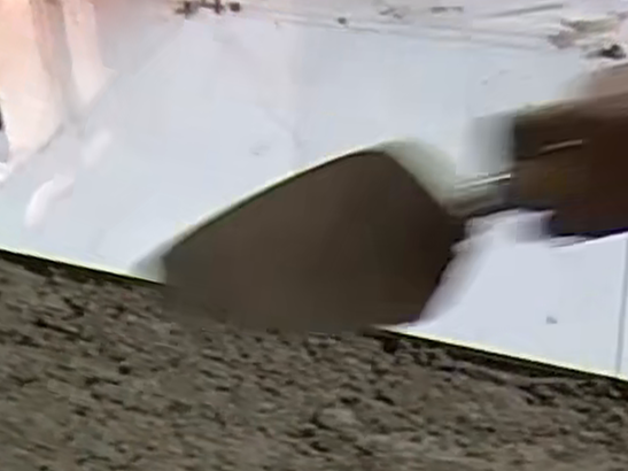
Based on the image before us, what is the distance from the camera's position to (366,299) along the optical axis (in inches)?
17.53

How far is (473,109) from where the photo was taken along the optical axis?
1.425 meters

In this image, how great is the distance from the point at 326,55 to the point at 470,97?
0.771 feet

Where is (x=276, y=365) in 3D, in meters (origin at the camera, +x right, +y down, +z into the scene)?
(-0.030, 0.102, 0.702)

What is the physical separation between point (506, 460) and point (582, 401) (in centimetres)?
8.5

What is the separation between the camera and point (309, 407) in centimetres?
67.2

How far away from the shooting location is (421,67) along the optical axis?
1.325 meters

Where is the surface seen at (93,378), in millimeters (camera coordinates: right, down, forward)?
(-171, 111, 688)

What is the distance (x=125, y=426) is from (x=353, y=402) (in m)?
0.170

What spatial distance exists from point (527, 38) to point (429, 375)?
0.713 metres

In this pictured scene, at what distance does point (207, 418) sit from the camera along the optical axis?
0.655 m

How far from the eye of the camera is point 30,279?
0.787 meters

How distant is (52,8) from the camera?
1.424 metres

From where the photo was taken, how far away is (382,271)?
1.426ft

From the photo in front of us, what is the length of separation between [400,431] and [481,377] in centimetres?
8.6

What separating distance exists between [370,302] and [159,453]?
255mm

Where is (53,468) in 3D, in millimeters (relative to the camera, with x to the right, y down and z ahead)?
(-182, 162, 612)

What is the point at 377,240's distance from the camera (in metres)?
0.424
